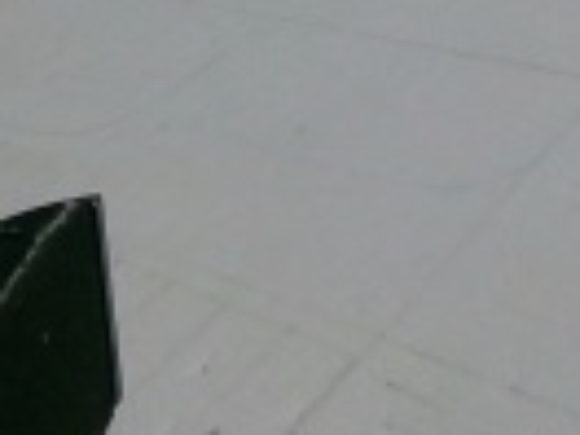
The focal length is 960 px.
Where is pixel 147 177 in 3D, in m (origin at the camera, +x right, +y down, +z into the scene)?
(-0.041, -0.012, 0.288)

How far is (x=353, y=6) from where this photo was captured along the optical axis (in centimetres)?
36.0

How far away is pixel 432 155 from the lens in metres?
0.270

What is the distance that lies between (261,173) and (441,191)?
55mm

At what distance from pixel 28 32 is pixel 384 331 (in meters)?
0.242

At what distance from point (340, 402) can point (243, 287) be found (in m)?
0.048

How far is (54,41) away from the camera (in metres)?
0.383

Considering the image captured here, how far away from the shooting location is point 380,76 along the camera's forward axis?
312mm

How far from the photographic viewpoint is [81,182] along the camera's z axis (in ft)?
0.960

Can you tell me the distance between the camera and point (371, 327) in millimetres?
218

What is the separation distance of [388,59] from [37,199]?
4.83 inches

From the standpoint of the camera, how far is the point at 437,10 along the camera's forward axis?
1.131 ft

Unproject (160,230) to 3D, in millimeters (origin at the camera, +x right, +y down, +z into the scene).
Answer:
(-35, 4, 265)

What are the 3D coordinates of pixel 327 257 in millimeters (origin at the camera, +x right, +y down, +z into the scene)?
(10, 10, 242)

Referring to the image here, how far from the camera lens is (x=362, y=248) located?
0.792 ft

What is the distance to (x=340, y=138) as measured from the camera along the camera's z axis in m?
0.286

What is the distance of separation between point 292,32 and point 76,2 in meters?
0.112

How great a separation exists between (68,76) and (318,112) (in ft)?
0.349
